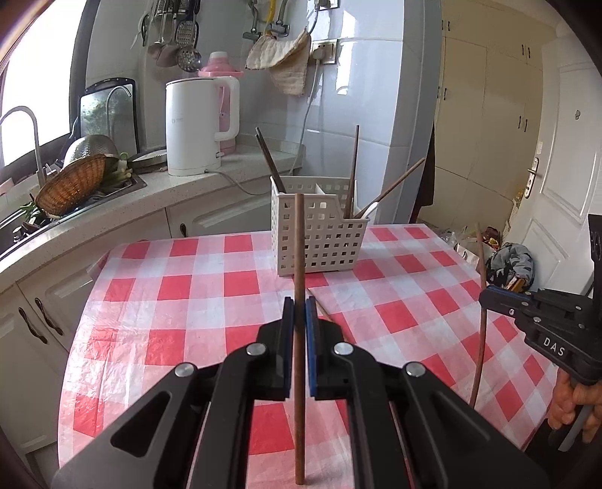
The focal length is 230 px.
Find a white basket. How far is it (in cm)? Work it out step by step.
Pixel: (333, 238)
Endpoints: (318, 176), (321, 271)
Span in pixels = √((321 − 318)² + (271 − 176)²) = 95 px
Real span ≈ 16.0 cm
Depth = focal length × real span / span in pixels = 230 × 16.0 / 95 = 38.7 cm
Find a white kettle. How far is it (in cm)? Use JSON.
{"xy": [193, 134], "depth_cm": 46.6}
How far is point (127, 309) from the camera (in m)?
0.281
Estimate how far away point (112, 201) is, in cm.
38.3
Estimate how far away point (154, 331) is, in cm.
26.1
